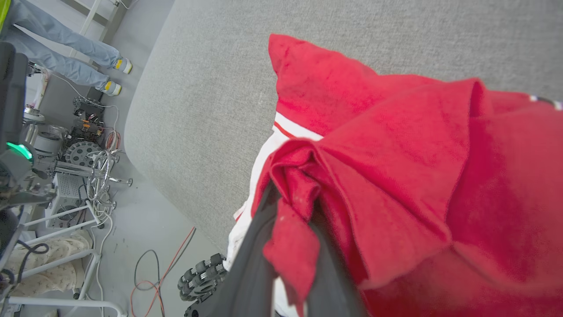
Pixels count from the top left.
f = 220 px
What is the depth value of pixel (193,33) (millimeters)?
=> Approximately 325mm.
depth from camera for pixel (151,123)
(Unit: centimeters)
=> Approximately 36.3cm.
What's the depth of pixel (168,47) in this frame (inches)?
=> Approximately 14.9in.
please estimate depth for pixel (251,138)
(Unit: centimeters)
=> Approximately 20.9cm.
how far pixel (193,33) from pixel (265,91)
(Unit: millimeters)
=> Approximately 212mm.
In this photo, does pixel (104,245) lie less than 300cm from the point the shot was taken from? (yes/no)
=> Yes.
